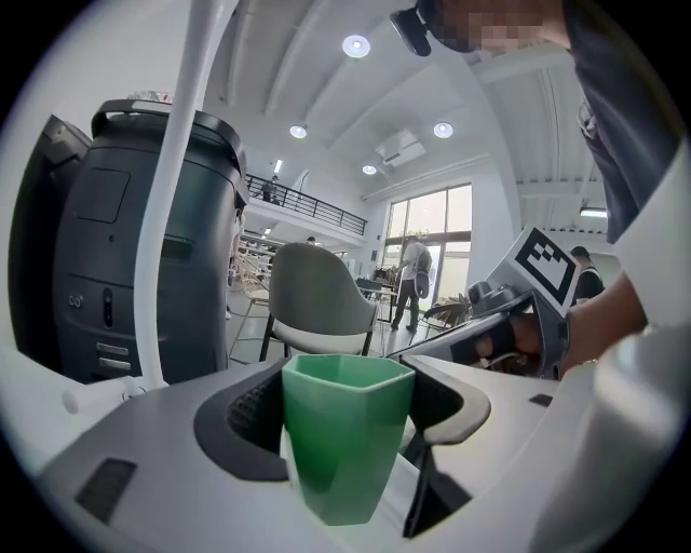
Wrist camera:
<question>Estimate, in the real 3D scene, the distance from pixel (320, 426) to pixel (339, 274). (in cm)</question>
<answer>roughly 41.0cm</answer>
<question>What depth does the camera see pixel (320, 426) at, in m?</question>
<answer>roughly 0.070m</answer>
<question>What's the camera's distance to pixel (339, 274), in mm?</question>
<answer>roughly 469mm</answer>
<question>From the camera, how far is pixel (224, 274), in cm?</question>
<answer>roughly 45.5cm</answer>
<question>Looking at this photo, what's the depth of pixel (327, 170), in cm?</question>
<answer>roughly 518.9cm</answer>
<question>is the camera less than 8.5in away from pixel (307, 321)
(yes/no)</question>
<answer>no</answer>
